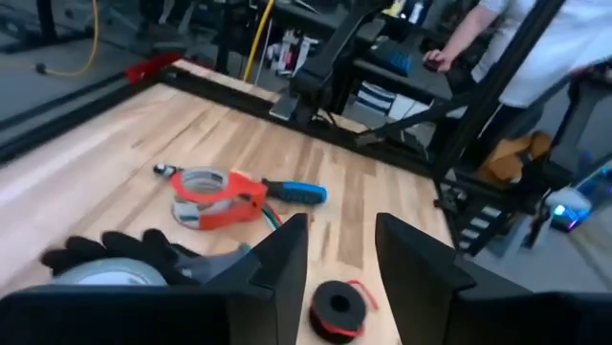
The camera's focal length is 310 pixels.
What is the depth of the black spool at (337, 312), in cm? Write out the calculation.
Physical size ≈ 6.4 cm
Endpoints: (310, 305), (363, 319)
Apparent size = √((363 − 310)² + (319 − 305)²) = 55 px
Distance from the camera = focal length × physical size ÷ apparent size = 310 × 6.4 ÷ 55 = 36.1 cm
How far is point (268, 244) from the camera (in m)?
0.078
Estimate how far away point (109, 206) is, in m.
0.432
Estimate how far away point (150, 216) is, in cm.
44.0
